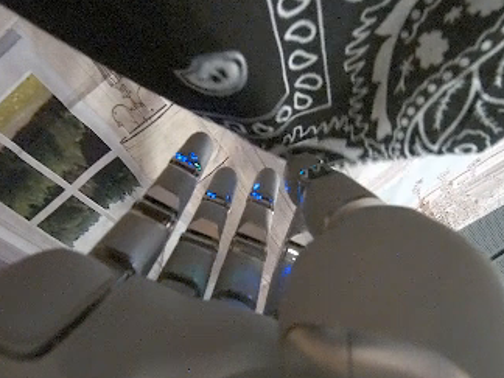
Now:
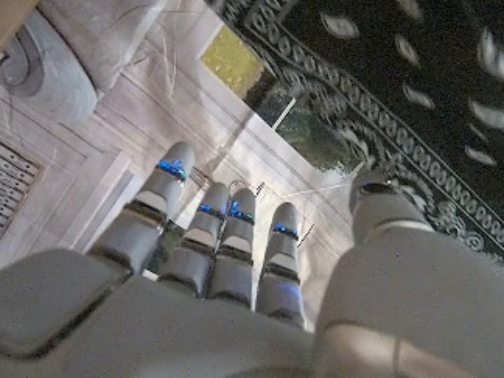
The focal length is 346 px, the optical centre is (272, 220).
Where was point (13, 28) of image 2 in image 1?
out of view
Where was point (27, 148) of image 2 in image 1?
out of view
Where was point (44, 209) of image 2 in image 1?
out of view
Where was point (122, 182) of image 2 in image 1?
[4, 42]
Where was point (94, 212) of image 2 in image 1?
out of view
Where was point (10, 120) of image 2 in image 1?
out of view
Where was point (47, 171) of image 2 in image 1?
out of view
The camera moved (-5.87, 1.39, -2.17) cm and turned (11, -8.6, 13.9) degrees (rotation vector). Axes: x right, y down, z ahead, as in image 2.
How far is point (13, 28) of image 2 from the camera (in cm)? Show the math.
In image 1: out of view, so can't triangulate
Estimated depth ≈ 36.5 cm
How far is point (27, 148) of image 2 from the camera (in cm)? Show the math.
In image 1: out of view, so can't triangulate
Estimated depth ≈ 43.1 cm
